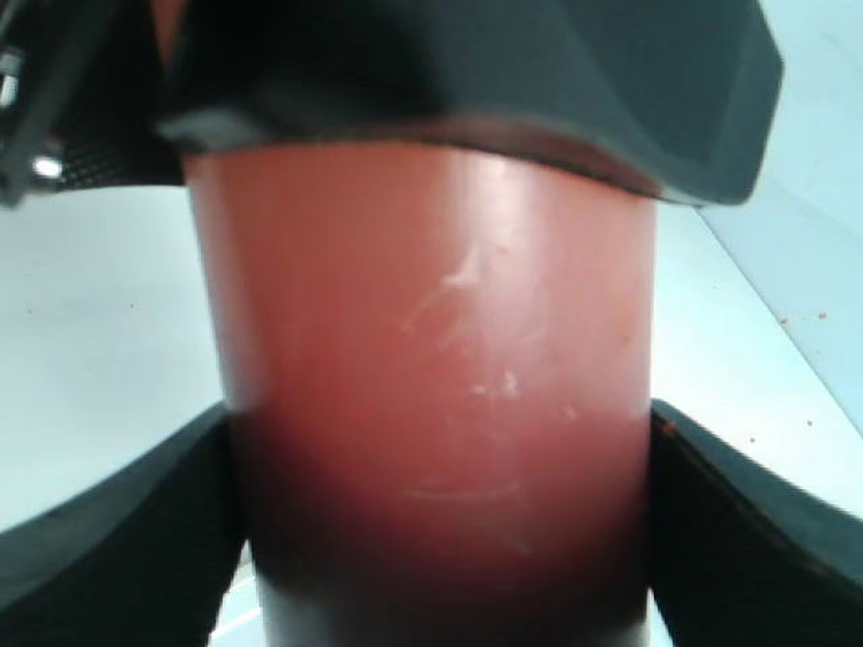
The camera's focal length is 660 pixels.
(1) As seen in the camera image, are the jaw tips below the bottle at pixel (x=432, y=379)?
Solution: Yes.
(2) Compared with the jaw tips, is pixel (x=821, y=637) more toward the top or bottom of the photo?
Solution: Bottom.
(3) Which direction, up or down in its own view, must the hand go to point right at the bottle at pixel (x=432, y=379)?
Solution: Up.
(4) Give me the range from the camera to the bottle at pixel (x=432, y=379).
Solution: 3.1 inches.
